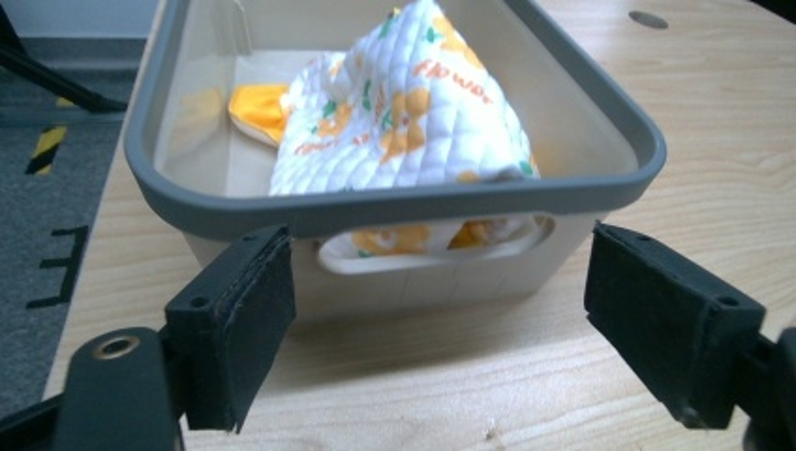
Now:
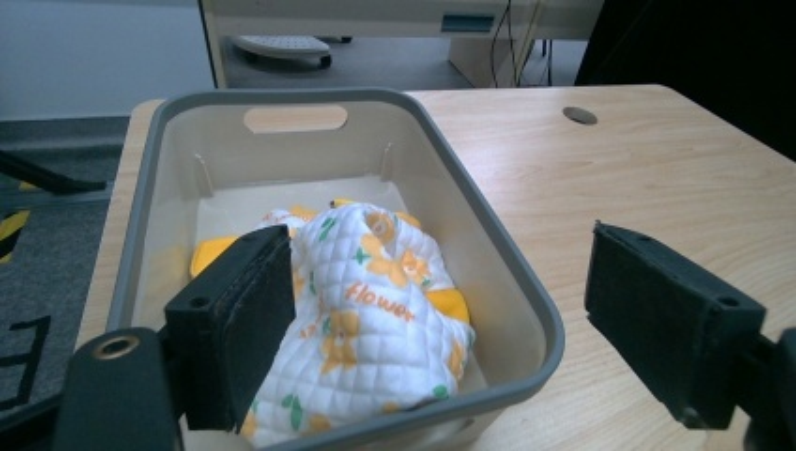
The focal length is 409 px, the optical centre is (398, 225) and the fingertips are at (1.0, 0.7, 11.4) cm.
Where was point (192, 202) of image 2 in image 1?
[229, 57]
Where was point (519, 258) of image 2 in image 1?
[598, 72]
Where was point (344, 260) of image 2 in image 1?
[411, 42]
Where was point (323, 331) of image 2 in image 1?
[382, 129]
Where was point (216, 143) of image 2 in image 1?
out of view
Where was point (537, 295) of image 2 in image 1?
[624, 108]
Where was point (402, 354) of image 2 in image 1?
[483, 126]
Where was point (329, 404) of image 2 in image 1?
[390, 185]
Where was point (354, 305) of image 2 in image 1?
[424, 81]
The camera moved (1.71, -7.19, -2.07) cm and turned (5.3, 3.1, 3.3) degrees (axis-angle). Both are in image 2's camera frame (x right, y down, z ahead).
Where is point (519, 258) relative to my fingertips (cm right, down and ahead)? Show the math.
Match in image 1: (598, 72)
Lens distortion: small
Corrected for the turn = (598, 72) rotated by (-5.3, -3.1, -3.3) degrees = (558, 107)
Disparity in y = 107 - 258 = -151 px
Pixels from centre = 107 - 225 = -118 px
Depth = (focal length * move down - pixels from centre * move ahead) / disparity = (409 * (-7.19) - (-118) * (-2.07)) / (-151) = (-2940.71 - 244.26) / (-151) = -3184.97 / (-151) = 21.1 cm
Right of the camera = (x - centre x) * depth / focal length = (519 - 398) * 21.1 / 409 = 6.2 cm
Down from the camera = (y - centre y) * depth / focal length = (258 - 225) * 21.1 / 409 = 1.7 cm
From the fingertips = (right, down, depth) - fingertips = (6.2, 1.7, 21.1) - (1.0, 0.7, 11.4) = (5.2, 1.0, 9.7) cm
Would the fingertips close on that exact spot? no
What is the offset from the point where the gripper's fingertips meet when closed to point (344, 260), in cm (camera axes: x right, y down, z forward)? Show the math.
Match in image 1: (411, 42)
Lens distortion: small
Corrected for the turn = (411, 42) rotated by (-5.3, -3.1, -3.3) degrees = (380, 86)
Disparity in y = 86 - 260 = -174 px
Pixels from centre = 86 - 225 = -139 px
Depth = (focal length * move down - pixels from centre * move ahead) / disparity = (409 * (-7.19) - (-139) * (-2.07)) / (-174) = (-2940.71 - 287.73) / (-174) = -3228.44 / (-174) = 18.6 cm
Right of the camera = (x - centre x) * depth / focal length = (344 - 398) * 18.6 / 409 = -2.5 cm
Down from the camera = (y - centre y) * depth / focal length = (260 - 225) * 18.6 / 409 = 1.6 cm
From the fingertips = (right, down, depth) - fingertips = (-2.5, 1.6, 18.6) - (1.0, 0.7, 11.4) = (-3.5, 0.9, 7.2) cm
Would the fingertips close on that exact spot? no
